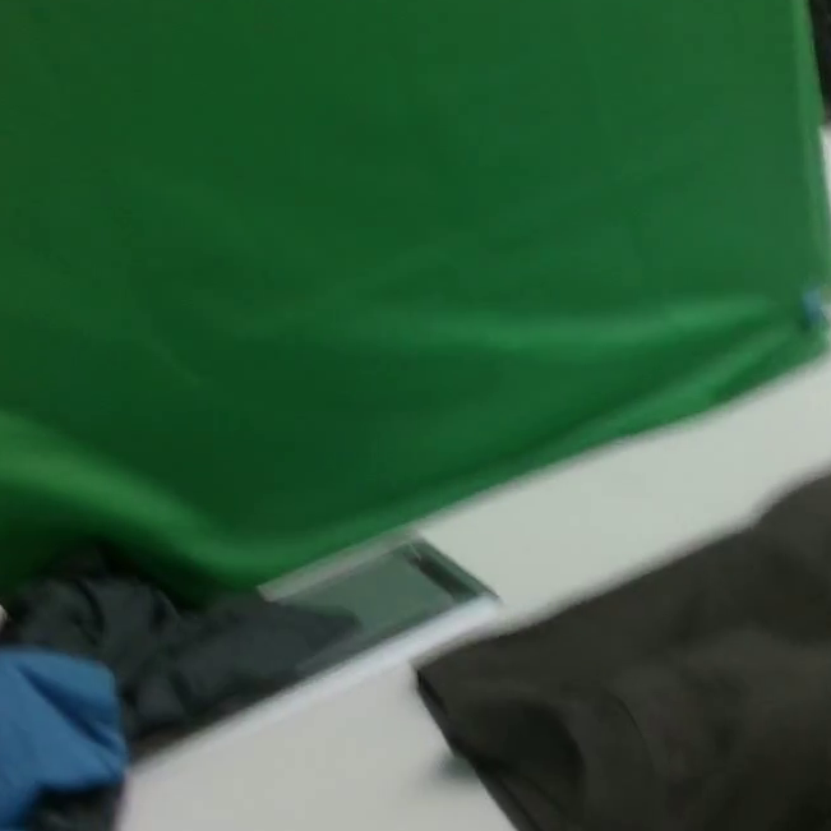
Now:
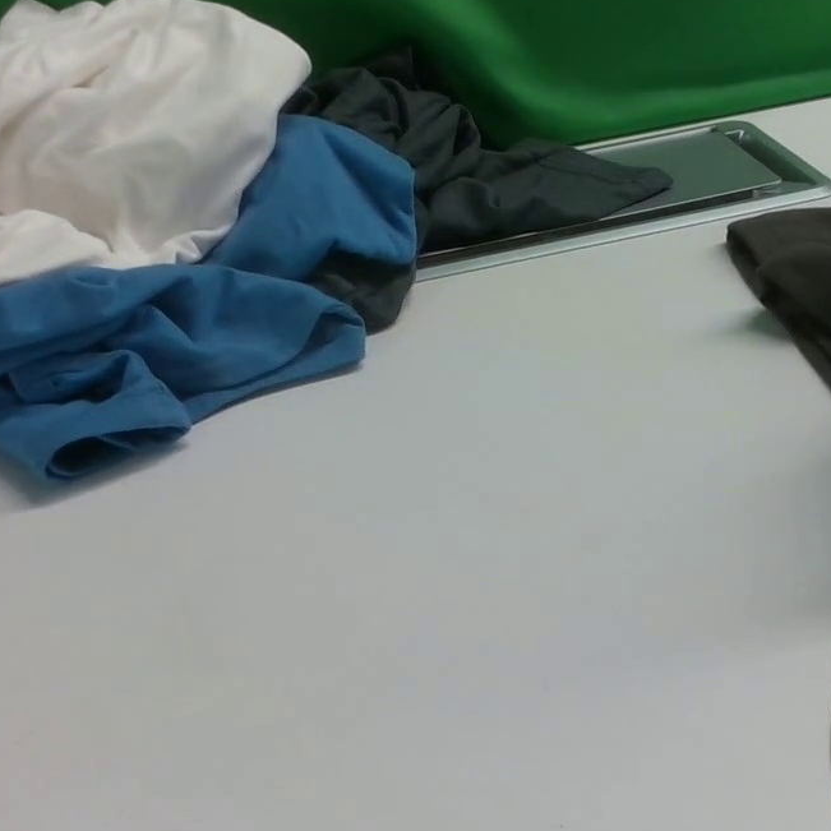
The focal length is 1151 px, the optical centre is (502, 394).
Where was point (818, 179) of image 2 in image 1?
[481, 591]
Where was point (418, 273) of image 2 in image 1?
[131, 773]
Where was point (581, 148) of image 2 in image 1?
[272, 597]
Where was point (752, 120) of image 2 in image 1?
[422, 530]
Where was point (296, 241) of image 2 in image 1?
[4, 790]
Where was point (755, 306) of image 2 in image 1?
[445, 748]
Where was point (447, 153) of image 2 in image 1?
[145, 638]
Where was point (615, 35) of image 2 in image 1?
[286, 489]
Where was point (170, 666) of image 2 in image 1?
out of view
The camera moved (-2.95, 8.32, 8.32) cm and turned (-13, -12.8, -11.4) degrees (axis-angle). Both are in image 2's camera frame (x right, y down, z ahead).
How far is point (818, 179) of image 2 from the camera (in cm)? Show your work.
In image 1: (481, 591)
Lens distortion: small
Without the rotation = (481, 591) rotated by (13, 12.8, 11.4) degrees = (726, 348)
Disparity in y = 348 − 179 = 169 px
Pixels from centre = 348 − 394 = -46 px
Depth = (focal length × move down − pixels from centre × move ahead) ÷ disparity = (1151 × 8.32 − (-46) × 8.32) ÷ 169 = (9576.32 − (-382.72)) ÷ 169 = 9959.04 ÷ 169 = 58.9 cm
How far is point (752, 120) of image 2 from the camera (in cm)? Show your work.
In image 1: (422, 530)
Lens distortion: small
Without the rotation = (422, 530) rotated by (13, 12.8, 11.4) degrees = (681, 276)
Disparity in y = 276 − 120 = 156 px
Pixels from centre = 276 − 394 = -118 px
Depth = (focal length × move down − pixels from centre × move ahead) ÷ disparity = (1151 × 8.32 − (-118) × 8.32) ÷ 156 = (9576.32 − (-981.76)) ÷ 156 = 10558.08 ÷ 156 = 67.7 cm
